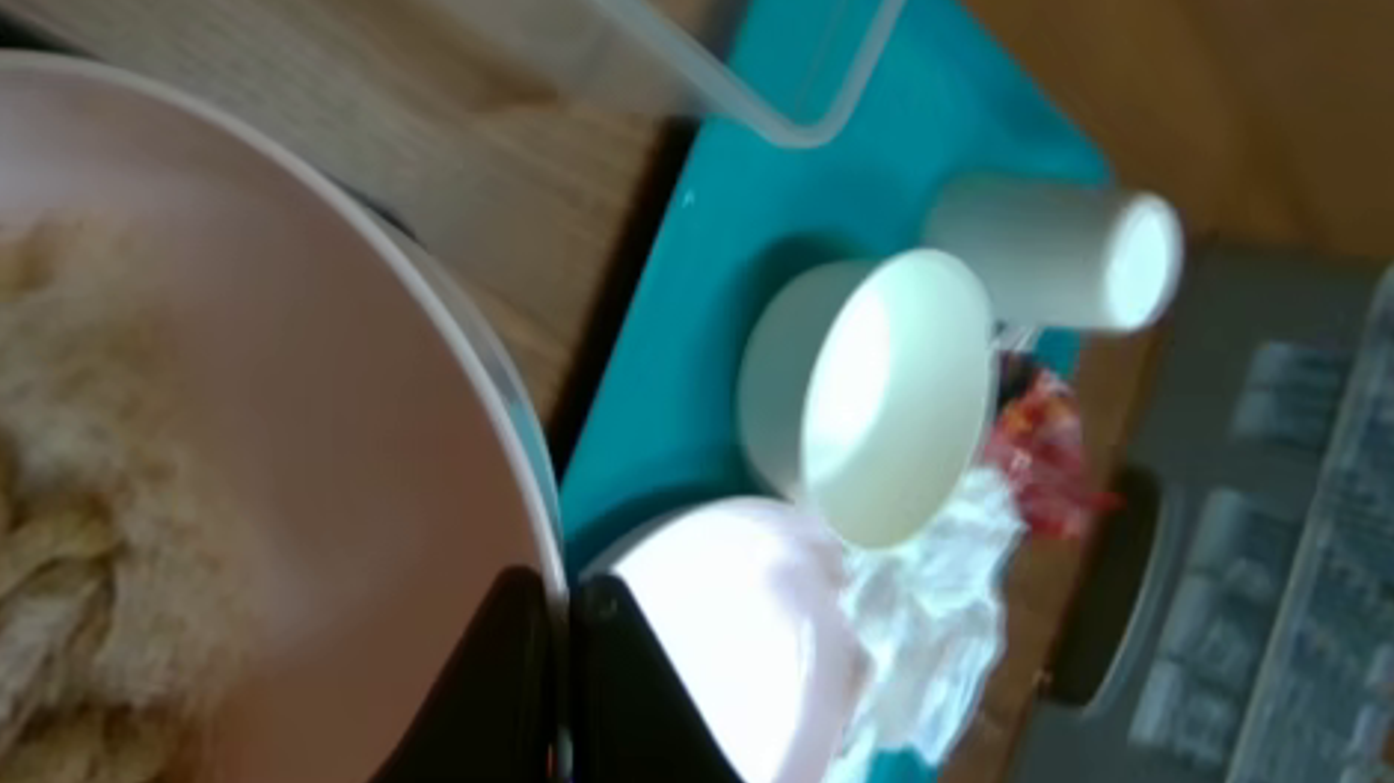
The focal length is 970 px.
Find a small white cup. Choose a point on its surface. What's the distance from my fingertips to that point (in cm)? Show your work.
Where the fingertips would meet: pixel (551, 611), depth: about 9.5 cm
Small white cup: pixel (864, 384), depth: about 41.2 cm
Ahead = object depth - fingertip depth = 41.2 - 9.5 = 31.7 cm
Right of the fingertips: about 13.1 cm
Down from the fingertips: about 1.5 cm
Straight-line distance = sqrt(ahead^2 + right^2 + down^2) = sqrt(31.7^2 + 13.1^2 + 1.5^2) = 34.3 cm
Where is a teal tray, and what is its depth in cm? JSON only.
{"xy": [778, 209], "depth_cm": 38.3}
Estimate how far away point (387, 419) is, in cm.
13.3
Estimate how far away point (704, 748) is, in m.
0.061
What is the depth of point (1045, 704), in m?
0.578
